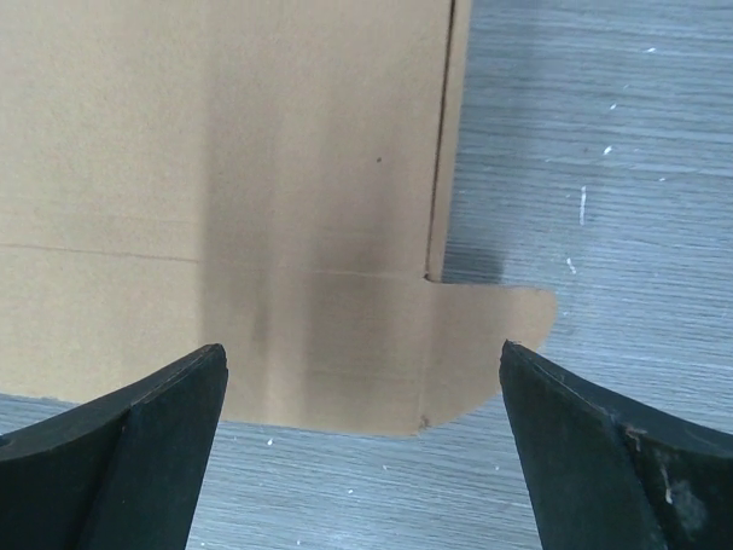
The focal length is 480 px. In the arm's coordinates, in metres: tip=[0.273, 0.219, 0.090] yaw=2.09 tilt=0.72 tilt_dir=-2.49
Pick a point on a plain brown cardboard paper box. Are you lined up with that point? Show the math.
Plain brown cardboard paper box: pixel (222, 172)
Going straight down, the gripper lands at: (363, 342)
Offset right in the image ≈ -0.046 m
Offset up in the image ≈ 0.057 m
Image right, in the arm's axes = (cos(yaw), sin(yaw)) = (cos(2.09), sin(2.09)) = (-0.496, 0.868)
Image up, in the arm's axes = (-sin(yaw), cos(yaw)) = (-0.868, -0.496)
Move = offset right × image right + offset up × image up = -0.046 × (-0.496, 0.868) + 0.057 × (-0.868, -0.496) = (-0.027, -0.068) m
Goal = tip + move = (0.273, 0.219) + (-0.027, -0.068) = (0.246, 0.151) m
Length of the move = √((-0.027)² + (-0.068)²) = 0.073 m
Lined up (within 0.02 m)? 0.073 ≥ 0.02, so no
